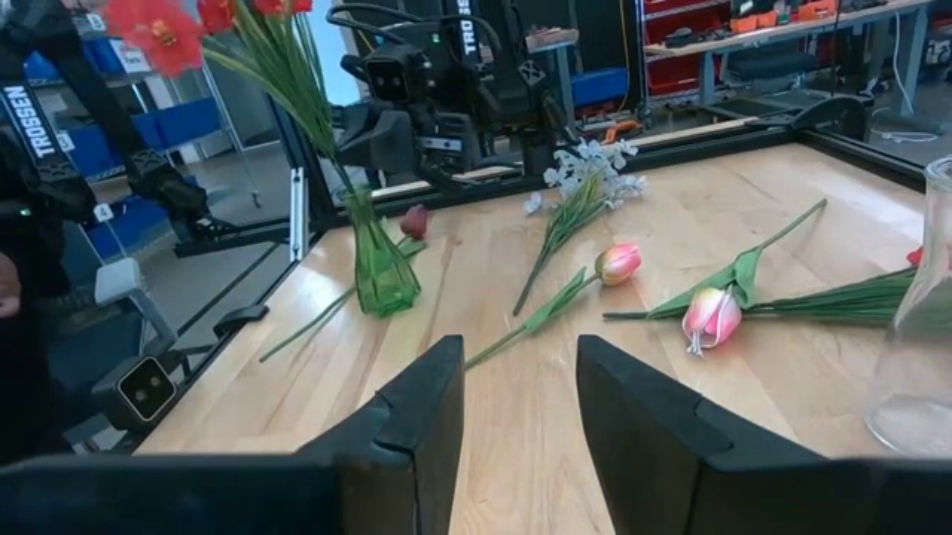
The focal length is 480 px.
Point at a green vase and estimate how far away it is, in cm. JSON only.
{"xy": [384, 280], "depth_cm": 48.4}
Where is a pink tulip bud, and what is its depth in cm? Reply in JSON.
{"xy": [619, 260], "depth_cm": 43.1}
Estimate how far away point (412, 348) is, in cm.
42.6
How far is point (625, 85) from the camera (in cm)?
385.0
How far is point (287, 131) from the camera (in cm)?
72.3
